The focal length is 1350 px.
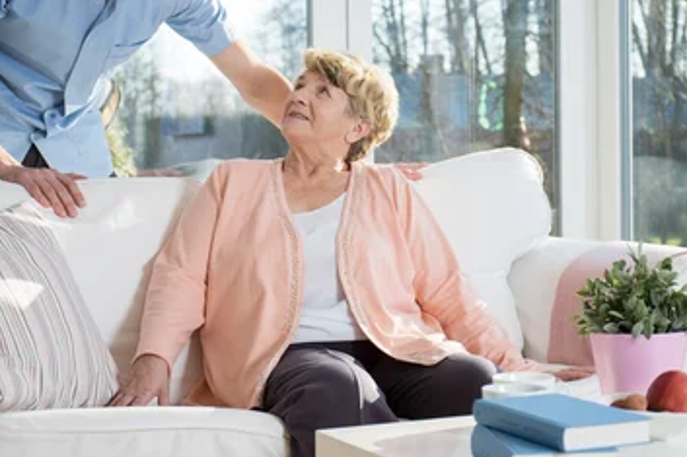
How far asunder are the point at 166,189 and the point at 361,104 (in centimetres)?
47

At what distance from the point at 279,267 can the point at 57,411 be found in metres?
0.60

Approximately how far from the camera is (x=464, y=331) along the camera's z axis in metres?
2.88

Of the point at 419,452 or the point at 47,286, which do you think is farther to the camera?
the point at 47,286

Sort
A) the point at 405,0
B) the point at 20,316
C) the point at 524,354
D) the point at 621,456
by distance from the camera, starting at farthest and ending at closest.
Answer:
the point at 405,0
the point at 524,354
the point at 20,316
the point at 621,456

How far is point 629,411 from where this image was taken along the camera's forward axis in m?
1.90

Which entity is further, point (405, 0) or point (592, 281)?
point (405, 0)

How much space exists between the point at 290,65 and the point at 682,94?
1206 mm

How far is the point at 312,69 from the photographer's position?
116 inches

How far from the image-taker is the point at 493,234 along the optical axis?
3.14 m

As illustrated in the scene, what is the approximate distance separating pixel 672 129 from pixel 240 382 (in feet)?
6.55

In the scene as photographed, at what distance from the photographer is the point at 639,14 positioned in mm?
4286

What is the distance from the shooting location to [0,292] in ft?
8.25

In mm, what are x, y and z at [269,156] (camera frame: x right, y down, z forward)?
(-213, -208, 3914)

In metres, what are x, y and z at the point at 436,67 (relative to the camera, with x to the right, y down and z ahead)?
(0.30, -0.51, 4.25)

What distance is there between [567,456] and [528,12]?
2.90 m

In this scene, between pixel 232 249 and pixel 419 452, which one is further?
pixel 232 249

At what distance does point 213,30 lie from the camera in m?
3.48

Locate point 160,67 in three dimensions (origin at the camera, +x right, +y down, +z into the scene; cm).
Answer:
(-50, -45, 375)

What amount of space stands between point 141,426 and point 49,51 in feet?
3.77

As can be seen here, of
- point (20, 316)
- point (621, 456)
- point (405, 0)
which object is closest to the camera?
point (621, 456)

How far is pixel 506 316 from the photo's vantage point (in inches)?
122

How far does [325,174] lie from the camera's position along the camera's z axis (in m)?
2.96
